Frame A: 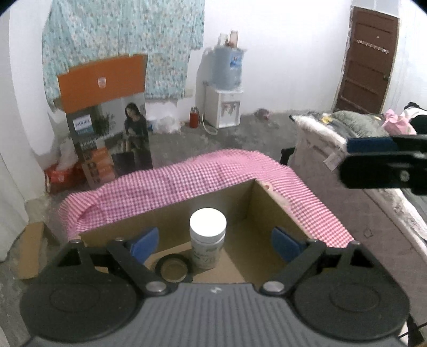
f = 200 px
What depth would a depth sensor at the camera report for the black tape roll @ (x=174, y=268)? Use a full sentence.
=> Along the camera's viewing axis, the black tape roll @ (x=174, y=268) is 1.0 ft out.
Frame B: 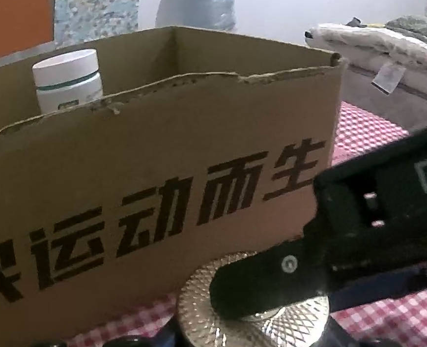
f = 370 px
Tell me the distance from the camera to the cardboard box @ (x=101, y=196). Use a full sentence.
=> The cardboard box @ (x=101, y=196) is at a depth of 0.5 ft.
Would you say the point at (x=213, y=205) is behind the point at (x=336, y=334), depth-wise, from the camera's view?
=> Yes.
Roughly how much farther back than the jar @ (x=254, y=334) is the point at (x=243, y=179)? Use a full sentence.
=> Relative to the jar @ (x=254, y=334), the point at (x=243, y=179) is further back by 0.2 ft.
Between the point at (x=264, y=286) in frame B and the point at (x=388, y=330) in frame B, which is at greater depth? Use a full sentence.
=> Comparing how far the point at (x=264, y=286) in frame B and the point at (x=388, y=330) in frame B are from the camera, the farther is the point at (x=388, y=330) in frame B.
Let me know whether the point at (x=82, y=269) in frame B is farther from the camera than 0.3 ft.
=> Yes.
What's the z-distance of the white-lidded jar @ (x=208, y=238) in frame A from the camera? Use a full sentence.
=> The camera's distance to the white-lidded jar @ (x=208, y=238) in frame A comes out to 0.8 ft.
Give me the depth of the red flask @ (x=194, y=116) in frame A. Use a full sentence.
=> The camera's distance to the red flask @ (x=194, y=116) in frame A comes out to 5.5 ft.
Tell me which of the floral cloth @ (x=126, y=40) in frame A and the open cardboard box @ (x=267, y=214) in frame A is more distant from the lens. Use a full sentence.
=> From the camera's viewpoint, the farther of the floral cloth @ (x=126, y=40) in frame A and the open cardboard box @ (x=267, y=214) in frame A is the floral cloth.
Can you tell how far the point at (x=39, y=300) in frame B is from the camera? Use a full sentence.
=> The camera is separated from the point at (x=39, y=300) in frame B by 0.5 ft.
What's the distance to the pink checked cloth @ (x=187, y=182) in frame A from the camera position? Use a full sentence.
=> The pink checked cloth @ (x=187, y=182) in frame A is at a depth of 1.6 ft.
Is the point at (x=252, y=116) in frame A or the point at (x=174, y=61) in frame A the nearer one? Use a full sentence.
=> For the point at (x=252, y=116) in frame A versus the point at (x=174, y=61) in frame A, closer to the camera is the point at (x=174, y=61) in frame A.
